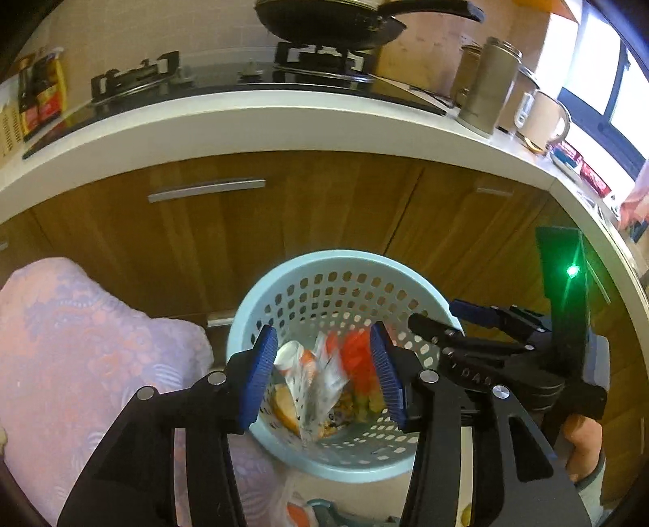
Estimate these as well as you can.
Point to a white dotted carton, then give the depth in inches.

not visible

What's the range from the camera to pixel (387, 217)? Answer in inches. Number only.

15.5

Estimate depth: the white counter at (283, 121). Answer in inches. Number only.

8.4

